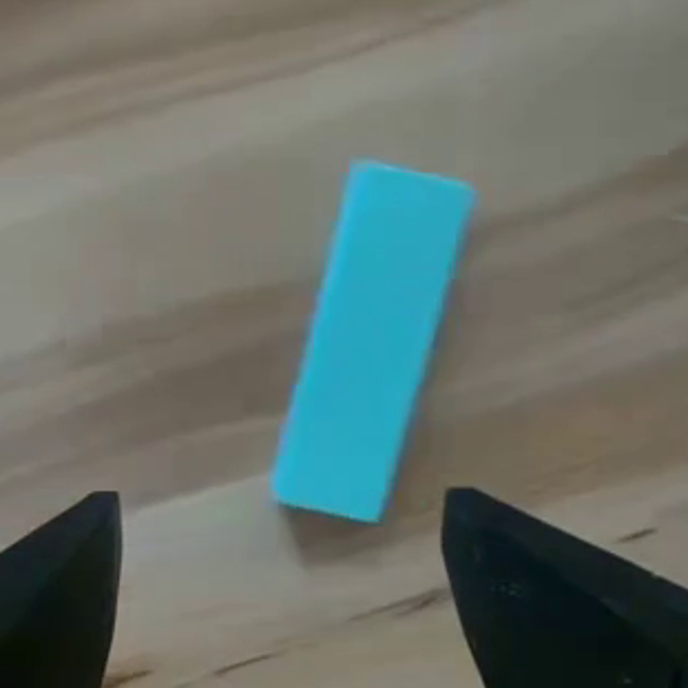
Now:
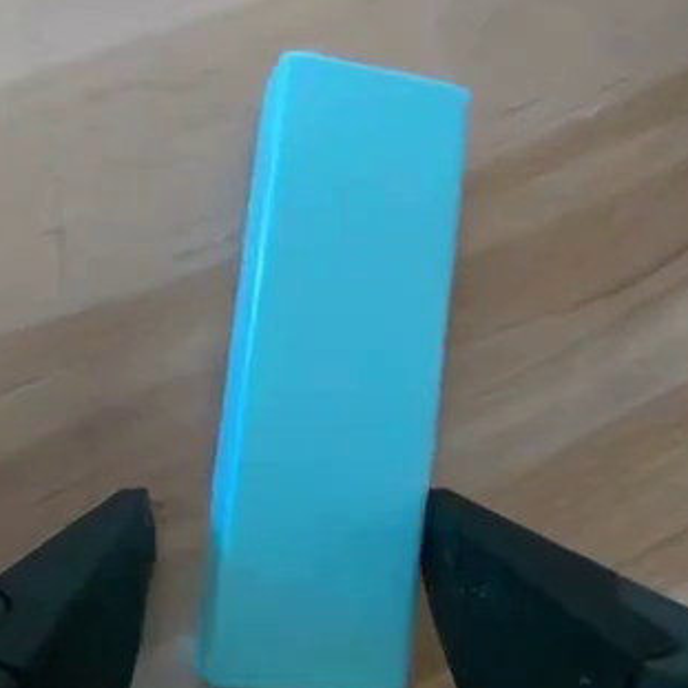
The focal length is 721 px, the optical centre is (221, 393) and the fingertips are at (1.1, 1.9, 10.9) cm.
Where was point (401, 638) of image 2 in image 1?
[382, 492]
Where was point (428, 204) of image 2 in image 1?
[437, 259]
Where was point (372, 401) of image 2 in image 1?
[386, 367]
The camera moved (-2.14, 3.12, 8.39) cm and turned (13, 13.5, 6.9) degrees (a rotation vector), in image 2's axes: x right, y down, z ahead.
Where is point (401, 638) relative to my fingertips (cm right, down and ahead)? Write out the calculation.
Same point in image 1: (382, 492)
Lens distortion: small
Corrected for the turn = (382, 492) rotated by (-13, -13.5, -6.9) degrees = (234, 651)
Shift in x = 234 − 401 = -167 px
Pixels from centre = 234 − 221 = 13 px
Depth = (focal length × move right − pixels from centre × move ahead) ÷ shift = (721 × (-2.14) − 13 × 8.39) ÷ (-167) = (-1542.94 − 109.07) ÷ (-167) = -1652.01 ÷ (-167) = 9.9 cm
Right of the camera = (x − centre x) × depth ÷ focal length = (401 − 221) × 9.9 ÷ 721 = 2.5 cm
Down from the camera = (y − centre y) × depth ÷ focal length = (638 − 393) × 9.9 ÷ 721 = 3.4 cm
From the fingertips = (right, down, depth) − fingertips = (2.5, 3.4, 9.9) − (1.1, 1.9, 10.9) = (1.4, 1.5, -1.0) cm
Between the fingers? maybe
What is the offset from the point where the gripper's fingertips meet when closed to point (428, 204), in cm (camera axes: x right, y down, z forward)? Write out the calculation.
Same point in image 1: (437, 259)
Lens distortion: small
Corrected for the turn = (437, 259) rotated by (-13, -13.5, -6.9) degrees = (252, 413)
Shift in y = 413 − 204 = 209 px
Pixels from centre = 413 − 393 = 20 px
Depth = (focal length × move down − pixels from centre × move ahead) ÷ shift = (721 × 3.12 − 20 × 8.39) ÷ 209 = (2249.52 − 167.8) ÷ 209 = 2081.72 ÷ 209 = 10.0 cm
Right of the camera = (x − centre x) × depth ÷ focal length = (428 − 221) × 10.0 ÷ 721 = 2.9 cm
Down from the camera = (y − centre y) × depth ÷ focal length = (204 − 393) × 10.0 ÷ 721 = -2.6 cm
From the fingertips = (right, down, depth) − fingertips = (2.9, -2.6, 10.0) − (1.1, 1.9, 10.9) = (1.8, -4.5, -0.9) cm
Between the fingers? no
